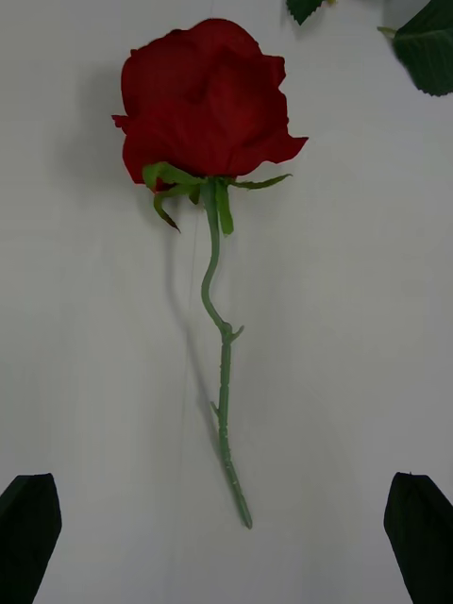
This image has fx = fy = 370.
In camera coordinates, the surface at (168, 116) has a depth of 14.9 centimeters.
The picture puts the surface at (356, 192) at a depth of 26.7 centimeters.
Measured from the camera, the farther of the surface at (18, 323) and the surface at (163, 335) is the surface at (163, 335).
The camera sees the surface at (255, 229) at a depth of 24.0 centimeters.
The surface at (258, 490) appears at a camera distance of 27.7 centimeters.
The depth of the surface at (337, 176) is 25.8 centimeters.
